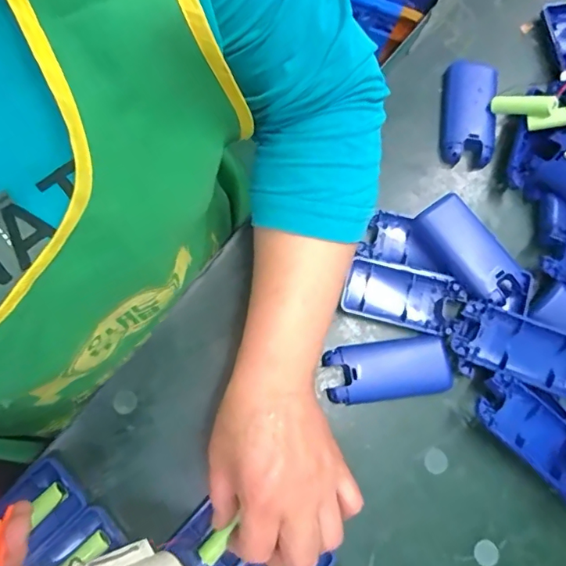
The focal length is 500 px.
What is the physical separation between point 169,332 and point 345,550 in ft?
0.673

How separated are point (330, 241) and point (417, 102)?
20.1cm

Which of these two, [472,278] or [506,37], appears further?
[506,37]

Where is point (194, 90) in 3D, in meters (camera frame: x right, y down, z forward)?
(-0.041, -0.089, 0.226)

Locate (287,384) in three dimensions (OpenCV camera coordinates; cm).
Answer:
(0.2, 6.6, 32.7)

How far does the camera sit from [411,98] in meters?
0.458

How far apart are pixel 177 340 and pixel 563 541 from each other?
31.9cm

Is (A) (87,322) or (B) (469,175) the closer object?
(A) (87,322)

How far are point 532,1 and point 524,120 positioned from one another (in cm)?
15.5

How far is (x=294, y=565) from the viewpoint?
30.9 cm

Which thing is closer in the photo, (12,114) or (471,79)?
(12,114)

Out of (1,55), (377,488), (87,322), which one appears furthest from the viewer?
(377,488)

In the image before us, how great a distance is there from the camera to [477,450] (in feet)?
1.272

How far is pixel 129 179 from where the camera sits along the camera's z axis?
0.240 m

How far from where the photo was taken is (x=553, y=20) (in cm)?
47.4

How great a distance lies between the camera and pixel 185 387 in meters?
0.382

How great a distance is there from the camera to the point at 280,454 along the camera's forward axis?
308mm

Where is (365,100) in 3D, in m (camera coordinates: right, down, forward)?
(0.056, -0.124, 0.334)

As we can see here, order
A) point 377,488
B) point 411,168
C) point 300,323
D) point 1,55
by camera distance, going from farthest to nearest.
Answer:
point 411,168 > point 377,488 > point 300,323 > point 1,55

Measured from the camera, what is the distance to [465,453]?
0.387 m

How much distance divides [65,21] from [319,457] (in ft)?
0.900

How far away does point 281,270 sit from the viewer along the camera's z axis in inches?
13.14

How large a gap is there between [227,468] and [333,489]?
2.70 inches
